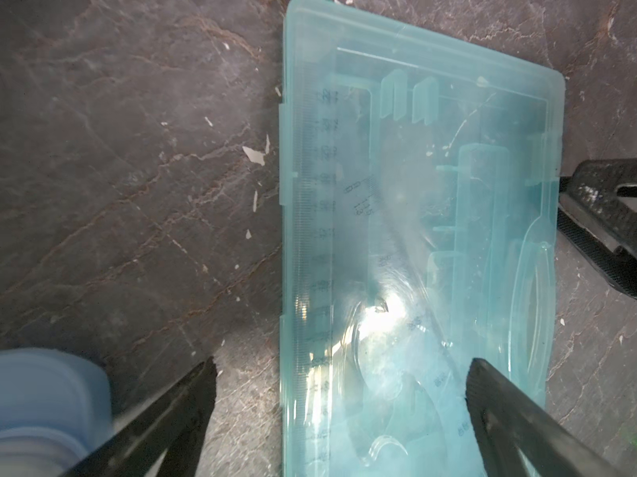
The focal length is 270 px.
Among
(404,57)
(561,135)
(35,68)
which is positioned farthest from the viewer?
(561,135)

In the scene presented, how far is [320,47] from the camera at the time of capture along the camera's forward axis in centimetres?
10.9

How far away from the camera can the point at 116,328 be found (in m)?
0.101

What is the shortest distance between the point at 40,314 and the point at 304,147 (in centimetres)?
10.3

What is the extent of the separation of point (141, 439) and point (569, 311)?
239mm

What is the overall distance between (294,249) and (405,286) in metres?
0.059

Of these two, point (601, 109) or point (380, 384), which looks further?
point (601, 109)

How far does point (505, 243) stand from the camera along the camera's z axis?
148 mm

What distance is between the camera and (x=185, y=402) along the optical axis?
0.271ft

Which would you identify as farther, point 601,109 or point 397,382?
point 601,109

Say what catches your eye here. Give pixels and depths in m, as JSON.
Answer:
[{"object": "ruler", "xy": [324, 198], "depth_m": 0.116}]

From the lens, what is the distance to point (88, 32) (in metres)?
0.090

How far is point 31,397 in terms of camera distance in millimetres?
90

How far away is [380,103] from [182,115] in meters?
0.081

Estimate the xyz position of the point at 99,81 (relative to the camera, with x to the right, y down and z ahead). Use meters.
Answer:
(-0.071, -0.048, 0.092)

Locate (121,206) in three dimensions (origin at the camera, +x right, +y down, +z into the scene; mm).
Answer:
(-67, -10, 98)

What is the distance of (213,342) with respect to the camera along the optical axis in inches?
4.36

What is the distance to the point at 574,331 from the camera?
0.175 m
